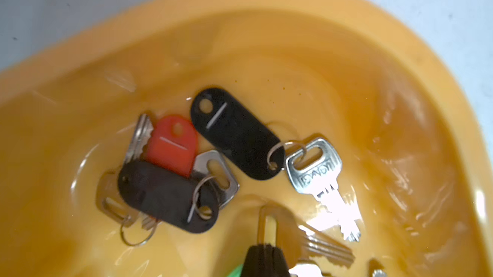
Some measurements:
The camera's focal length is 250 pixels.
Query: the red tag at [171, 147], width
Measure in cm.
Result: 2.1 centimetres
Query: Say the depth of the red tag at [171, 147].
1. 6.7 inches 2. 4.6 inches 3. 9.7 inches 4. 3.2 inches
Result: 2
